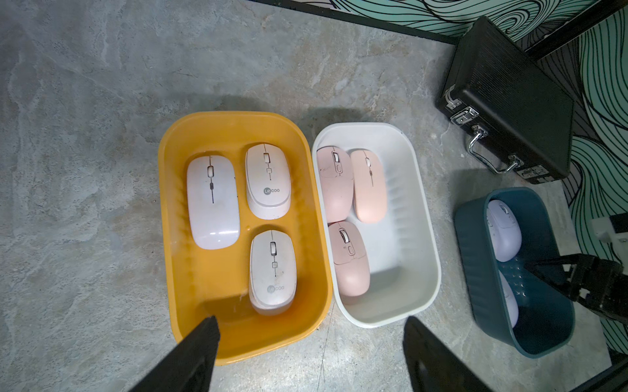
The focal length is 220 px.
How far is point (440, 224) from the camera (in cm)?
40.0
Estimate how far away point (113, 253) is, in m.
0.25
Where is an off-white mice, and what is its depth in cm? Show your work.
Pixel: (273, 262)
Edges: (250, 272), (296, 272)
Apparent size = 296 - 250 = 46 px
True size: about 5.8 cm
Distance from the camera = focal length * true size / apparent size = 220 * 5.8 / 46 = 27.7 cm
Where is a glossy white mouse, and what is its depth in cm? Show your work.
Pixel: (212, 193)
Edges: (208, 156), (217, 248)
Apparent size = sqrt((217 - 208)^2 + (248 - 156)^2) = 92 px
True size: about 11.2 cm
Distance from the camera = focal length * true size / apparent size = 220 * 11.2 / 92 = 26.8 cm
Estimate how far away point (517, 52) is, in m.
0.45
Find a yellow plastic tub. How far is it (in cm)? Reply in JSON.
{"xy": [206, 275], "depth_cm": 27.3}
